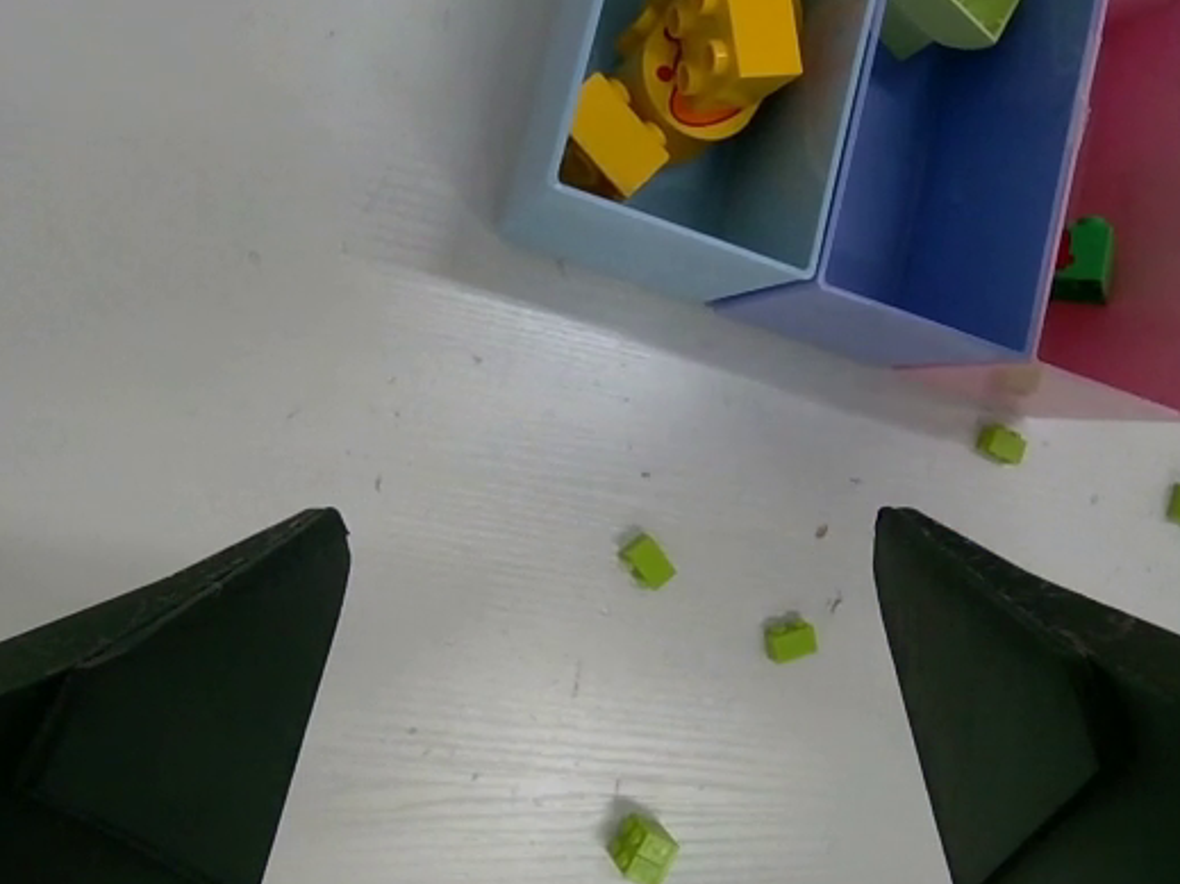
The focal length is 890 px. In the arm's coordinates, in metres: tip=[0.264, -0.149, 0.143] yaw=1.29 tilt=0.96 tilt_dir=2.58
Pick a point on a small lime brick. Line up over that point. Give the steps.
Small lime brick: at (644, 851)
Where the gripper would land: (466, 491)
Offset right in the picture ≈ 0.054 m
Offset up in the picture ≈ -0.116 m
Picture right, in the arm's axes = (cos(yaw), sin(yaw)) = (cos(1.29), sin(1.29)) = (0.277, 0.961)
Picture up, in the arm's axes = (-sin(yaw), cos(yaw)) = (-0.961, 0.277)
Move = offset right * picture right + offset up * picture up = 0.054 * (0.277, 0.961) + (-0.116) * (-0.961, 0.277) = (0.126, 0.020) m
Goal = tip + move = (0.264, -0.149) + (0.126, 0.020) = (0.390, -0.129) m
Distance to move = sqrt(0.126^2 + 0.020^2) = 0.128 m
Already lined up (within 0.02 m)? 0.128 >= 0.02, so no
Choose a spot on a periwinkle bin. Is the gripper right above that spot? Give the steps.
Periwinkle bin: at (937, 257)
Where the gripper would land: (466, 491)
Offset right in the picture ≈ 0.157 m
Offset up in the picture ≈ 0.076 m
Picture right, in the arm's axes = (cos(yaw), sin(yaw)) = (cos(1.29), sin(1.29)) = (0.277, 0.961)
Picture up, in the arm's axes = (-sin(yaw), cos(yaw)) = (-0.961, 0.277)
Move = offset right * picture right + offset up * picture up = 0.157 * (0.277, 0.961) + 0.076 * (-0.961, 0.277) = (-0.030, 0.172) m
Goal = tip + move = (0.264, -0.149) + (-0.030, 0.172) = (0.234, 0.023) m
Distance to move = sqrt((-0.030)^2 + 0.172^2) = 0.175 m
Lined up (within 0.02 m)? 0.175 >= 0.02, so no
